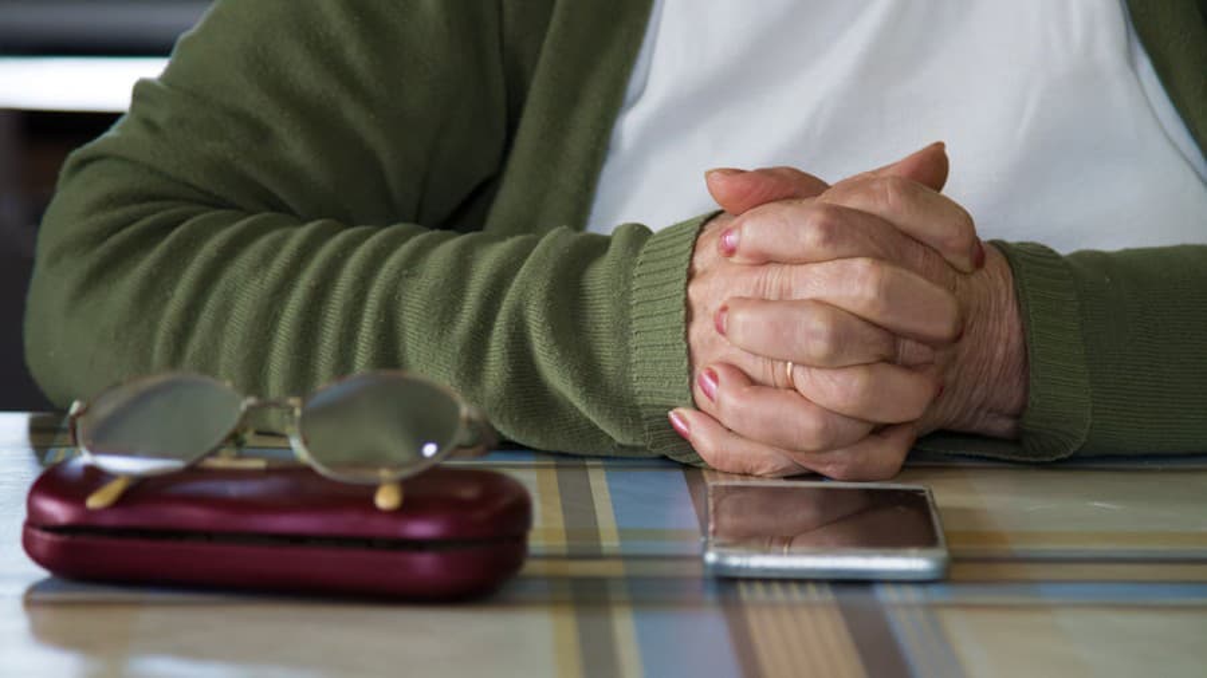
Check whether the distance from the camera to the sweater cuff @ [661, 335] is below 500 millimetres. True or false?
false
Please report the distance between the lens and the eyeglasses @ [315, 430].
Roughly 65.2 centimetres.
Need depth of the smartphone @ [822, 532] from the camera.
Close to 68.7 centimetres.
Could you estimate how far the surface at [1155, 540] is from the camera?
Roughly 72.2 centimetres from the viewpoint.
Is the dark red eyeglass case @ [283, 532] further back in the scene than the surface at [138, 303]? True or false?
false
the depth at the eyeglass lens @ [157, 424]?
The eyeglass lens @ [157, 424] sits about 66.1 centimetres away.
